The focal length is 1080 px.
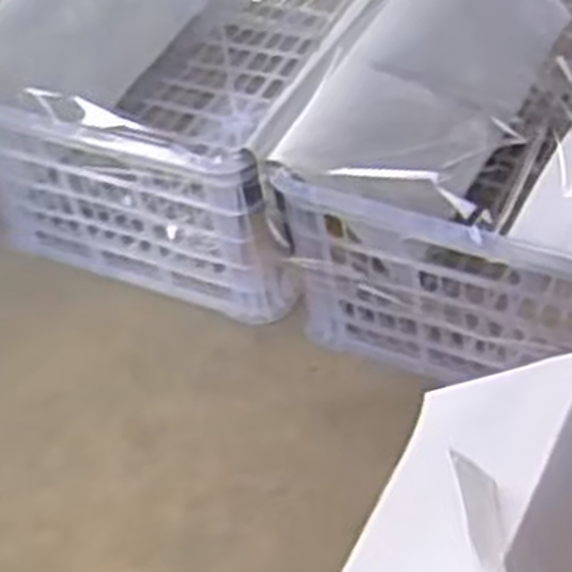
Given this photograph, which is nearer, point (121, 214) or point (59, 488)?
point (59, 488)

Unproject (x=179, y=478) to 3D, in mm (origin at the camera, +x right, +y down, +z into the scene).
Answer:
(-81, 148, 835)

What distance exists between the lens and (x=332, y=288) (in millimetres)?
838

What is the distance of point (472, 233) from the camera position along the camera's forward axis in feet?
2.309

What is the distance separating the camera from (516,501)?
0.554 metres

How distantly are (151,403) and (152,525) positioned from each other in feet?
0.362

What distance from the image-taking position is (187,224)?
2.948ft

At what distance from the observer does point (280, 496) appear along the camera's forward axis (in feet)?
2.656

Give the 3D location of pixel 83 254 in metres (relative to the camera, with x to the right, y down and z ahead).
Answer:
(-0.178, -0.027, 0.982)

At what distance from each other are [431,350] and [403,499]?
0.226 m

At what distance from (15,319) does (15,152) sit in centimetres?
14.1

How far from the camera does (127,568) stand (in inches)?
30.86

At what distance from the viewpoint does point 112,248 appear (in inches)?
37.92

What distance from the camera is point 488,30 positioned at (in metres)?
0.969

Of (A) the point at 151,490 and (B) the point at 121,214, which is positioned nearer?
(A) the point at 151,490

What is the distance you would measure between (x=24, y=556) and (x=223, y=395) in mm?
193

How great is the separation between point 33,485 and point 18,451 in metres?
0.034

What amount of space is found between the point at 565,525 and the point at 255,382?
1.182 feet

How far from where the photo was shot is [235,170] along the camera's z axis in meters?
0.804

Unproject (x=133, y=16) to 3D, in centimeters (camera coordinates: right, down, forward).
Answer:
(-15.1, -26.8, 111.7)
